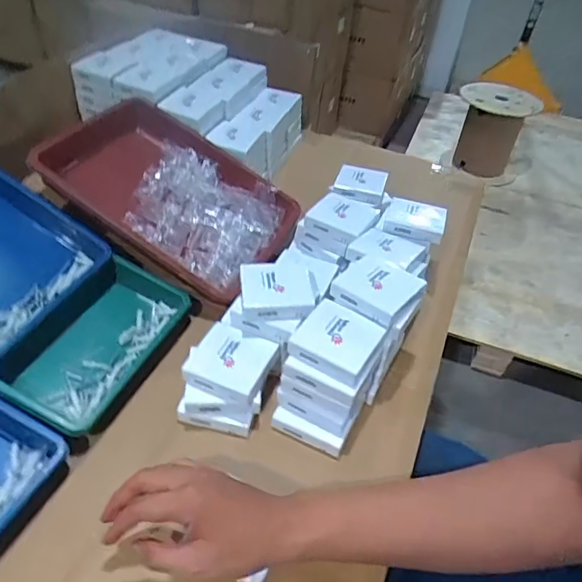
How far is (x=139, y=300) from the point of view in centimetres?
70.3

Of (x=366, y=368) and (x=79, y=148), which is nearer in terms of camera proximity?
(x=366, y=368)

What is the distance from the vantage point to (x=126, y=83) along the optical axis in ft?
2.690

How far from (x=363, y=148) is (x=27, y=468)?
2.867 feet

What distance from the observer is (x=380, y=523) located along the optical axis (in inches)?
16.39

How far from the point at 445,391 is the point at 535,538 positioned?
1.176 m

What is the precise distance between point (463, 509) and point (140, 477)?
0.273m

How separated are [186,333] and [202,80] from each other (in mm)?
434

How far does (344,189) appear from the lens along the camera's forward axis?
86.0 centimetres

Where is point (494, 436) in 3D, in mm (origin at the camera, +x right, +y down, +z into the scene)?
(584, 418, 1459)

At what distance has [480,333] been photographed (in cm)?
161.8

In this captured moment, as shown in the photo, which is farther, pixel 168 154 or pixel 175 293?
pixel 168 154

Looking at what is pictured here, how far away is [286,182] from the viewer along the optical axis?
1.275 m

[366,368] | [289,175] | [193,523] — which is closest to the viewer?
[193,523]

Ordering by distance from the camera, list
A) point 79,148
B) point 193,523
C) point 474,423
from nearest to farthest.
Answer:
point 193,523 < point 79,148 < point 474,423

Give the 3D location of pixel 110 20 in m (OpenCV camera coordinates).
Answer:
(-0.429, -0.642, 1.206)

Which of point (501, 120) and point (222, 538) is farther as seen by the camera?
point (501, 120)

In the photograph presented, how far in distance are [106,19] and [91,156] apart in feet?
2.066

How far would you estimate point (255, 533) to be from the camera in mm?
405

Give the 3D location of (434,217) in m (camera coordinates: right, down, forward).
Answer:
(0.219, -0.112, 0.774)

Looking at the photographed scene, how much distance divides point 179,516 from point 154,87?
26.44 inches

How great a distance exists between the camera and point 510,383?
157.1cm

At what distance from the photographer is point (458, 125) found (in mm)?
2622
